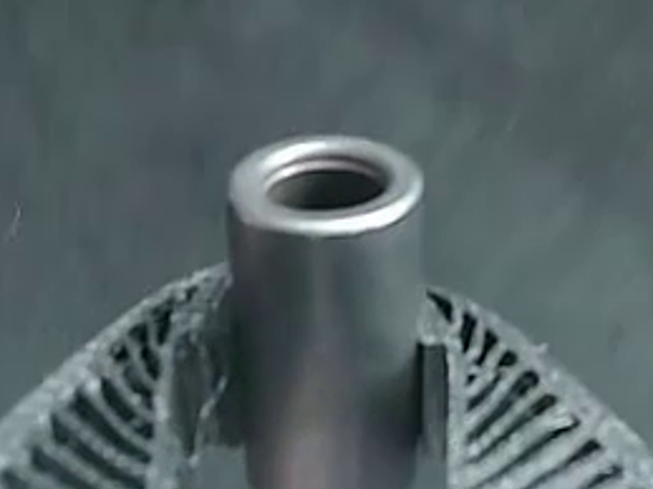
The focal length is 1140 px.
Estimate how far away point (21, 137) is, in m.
0.27
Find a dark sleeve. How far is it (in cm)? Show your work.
Location: (321, 396)
Edges: (205, 332), (429, 332)
Span in pixels = 429 − 205 = 224 px
True span ≈ 2.4 cm
Depth = focal length × true span ÷ span in pixels = 1140 × 2.4 ÷ 224 = 12.2 cm
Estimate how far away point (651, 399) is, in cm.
28.6
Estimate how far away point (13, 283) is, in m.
0.26
